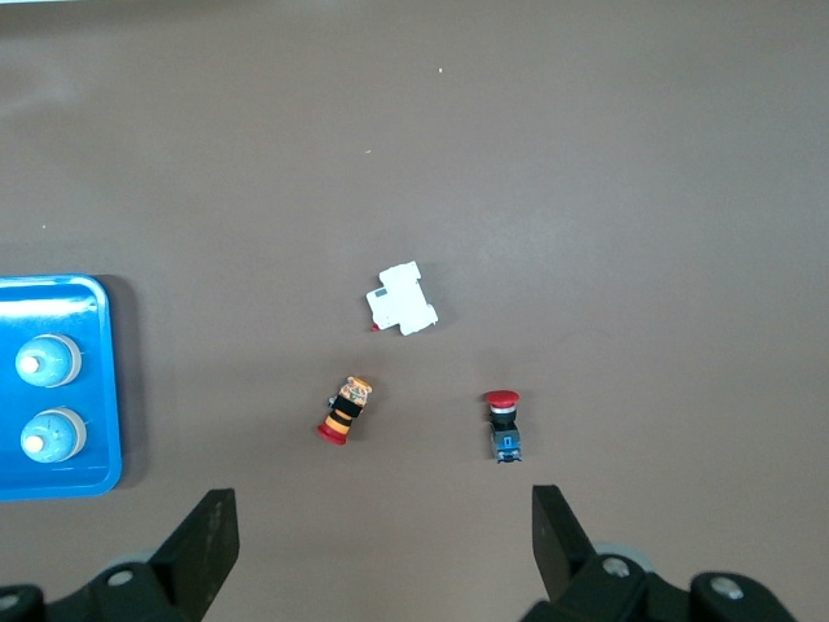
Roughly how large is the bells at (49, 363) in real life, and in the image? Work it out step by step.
Real span ≈ 6.2 cm
Endpoints: (49, 334), (49, 388)
Span in pixels = 388 − 334 = 54 px
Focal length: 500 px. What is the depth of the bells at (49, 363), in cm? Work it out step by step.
Distance from the camera = focal length × real span / span in pixels = 500 × 6.2 / 54 = 57.4 cm
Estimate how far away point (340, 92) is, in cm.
59.0
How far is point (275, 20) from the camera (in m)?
0.59
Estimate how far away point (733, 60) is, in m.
0.58
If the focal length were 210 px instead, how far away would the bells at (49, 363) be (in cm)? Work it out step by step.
Distance from the camera = focal length × real span / span in pixels = 210 × 6.2 / 54 = 24.1 cm
